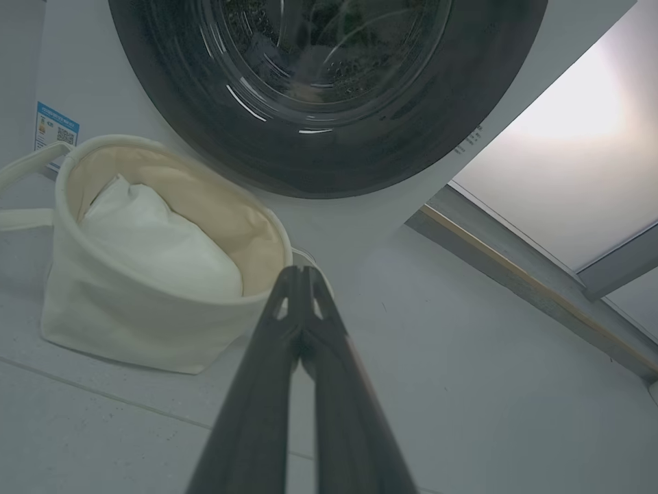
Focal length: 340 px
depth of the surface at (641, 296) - 1.92 meters
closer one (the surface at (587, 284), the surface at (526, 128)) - the surface at (526, 128)
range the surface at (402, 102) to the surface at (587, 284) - 1.99 meters
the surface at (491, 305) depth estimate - 1.35 meters
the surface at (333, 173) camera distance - 0.49 meters
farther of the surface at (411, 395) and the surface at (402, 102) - the surface at (411, 395)
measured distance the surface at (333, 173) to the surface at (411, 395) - 0.56 meters
